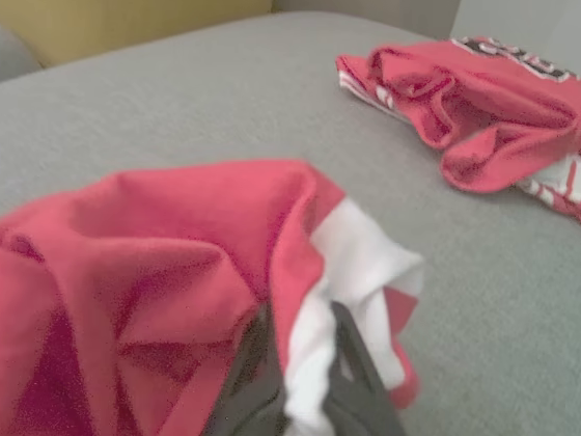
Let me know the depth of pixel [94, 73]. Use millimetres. 377 mm
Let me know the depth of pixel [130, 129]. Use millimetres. 300 mm
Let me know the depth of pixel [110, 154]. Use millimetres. 274 mm
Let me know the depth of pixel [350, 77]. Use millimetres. 370 mm
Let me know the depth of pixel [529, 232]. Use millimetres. 279 mm
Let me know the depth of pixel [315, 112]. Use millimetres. 347 mm
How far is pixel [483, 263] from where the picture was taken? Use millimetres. 249 mm
